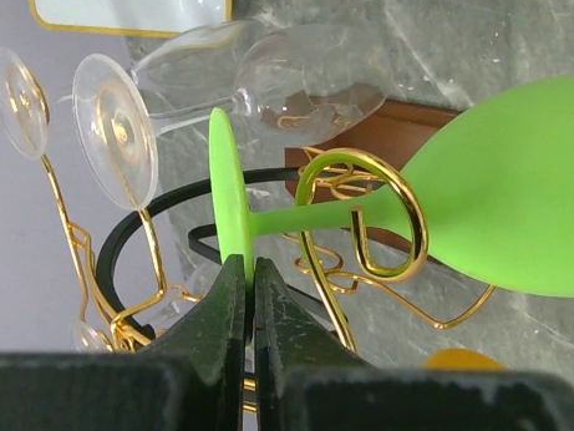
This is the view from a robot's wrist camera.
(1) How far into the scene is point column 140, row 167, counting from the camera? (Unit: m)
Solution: Approx. 0.211 meters.
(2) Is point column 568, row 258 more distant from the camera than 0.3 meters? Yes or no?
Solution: No.
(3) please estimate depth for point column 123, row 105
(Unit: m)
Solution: Approx. 0.198 meters.
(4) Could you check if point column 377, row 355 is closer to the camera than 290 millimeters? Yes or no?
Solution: No.
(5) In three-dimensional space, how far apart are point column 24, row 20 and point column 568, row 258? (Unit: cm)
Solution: Approx. 60.4 centimeters.
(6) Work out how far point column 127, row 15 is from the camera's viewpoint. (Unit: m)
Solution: Approx. 0.477 meters.
